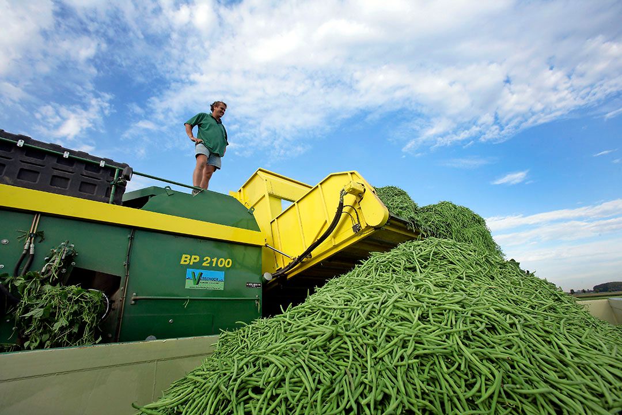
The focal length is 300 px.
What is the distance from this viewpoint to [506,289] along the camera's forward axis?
80.1 inches

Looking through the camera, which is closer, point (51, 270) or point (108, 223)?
point (51, 270)

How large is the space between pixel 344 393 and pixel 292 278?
291 centimetres

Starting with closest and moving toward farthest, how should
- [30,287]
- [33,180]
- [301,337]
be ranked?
[301,337], [30,287], [33,180]

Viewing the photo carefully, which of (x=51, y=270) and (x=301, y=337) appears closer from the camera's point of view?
(x=301, y=337)

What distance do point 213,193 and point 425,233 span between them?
2795mm

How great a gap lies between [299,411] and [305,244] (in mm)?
2600

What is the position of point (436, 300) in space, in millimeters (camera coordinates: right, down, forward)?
(721, 529, 1712)

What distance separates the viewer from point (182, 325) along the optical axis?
126 inches

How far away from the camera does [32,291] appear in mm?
2295

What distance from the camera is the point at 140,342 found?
233 centimetres

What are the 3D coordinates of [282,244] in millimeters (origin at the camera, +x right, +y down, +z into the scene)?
(-404, 527, 4238)

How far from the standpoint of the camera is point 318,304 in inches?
76.0

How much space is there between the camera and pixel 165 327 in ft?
10.1

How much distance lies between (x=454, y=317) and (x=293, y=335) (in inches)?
34.5

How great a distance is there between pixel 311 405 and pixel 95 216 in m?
2.79

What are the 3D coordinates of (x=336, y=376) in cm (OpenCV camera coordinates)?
(12, 78, 138)

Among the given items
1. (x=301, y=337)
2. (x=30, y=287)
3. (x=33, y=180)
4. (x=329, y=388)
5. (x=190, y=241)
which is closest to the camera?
(x=329, y=388)

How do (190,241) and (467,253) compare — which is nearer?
(467,253)

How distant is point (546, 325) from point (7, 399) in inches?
121

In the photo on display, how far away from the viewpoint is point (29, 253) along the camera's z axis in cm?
255

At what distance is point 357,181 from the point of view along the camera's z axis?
335cm

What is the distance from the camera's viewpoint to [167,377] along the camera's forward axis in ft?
7.82
